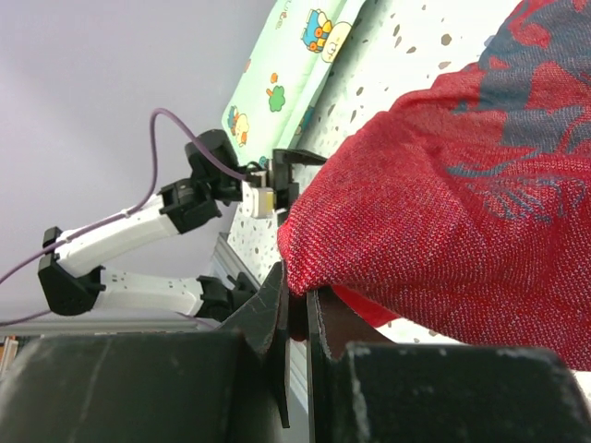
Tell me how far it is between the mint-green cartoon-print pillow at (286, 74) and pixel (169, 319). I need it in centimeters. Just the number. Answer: 75.1
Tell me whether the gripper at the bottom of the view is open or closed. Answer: The gripper is closed, with its fingertips together at the fabric.
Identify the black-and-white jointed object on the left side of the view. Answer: It is a robot arm.
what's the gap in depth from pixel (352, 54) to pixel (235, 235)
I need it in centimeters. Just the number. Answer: 31.0
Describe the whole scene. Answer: A dark gripper is pinching a red cloth with blue-grey patterning above a white speckled surface. A black-and-white robot arm with a purple cable is on the left, and a mint-green item with cartoon prints lies near the top. A plain pale grey wall or backdrop fills the upper left.
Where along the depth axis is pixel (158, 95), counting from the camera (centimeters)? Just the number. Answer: 84.0
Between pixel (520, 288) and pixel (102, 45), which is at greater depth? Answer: pixel (102, 45)
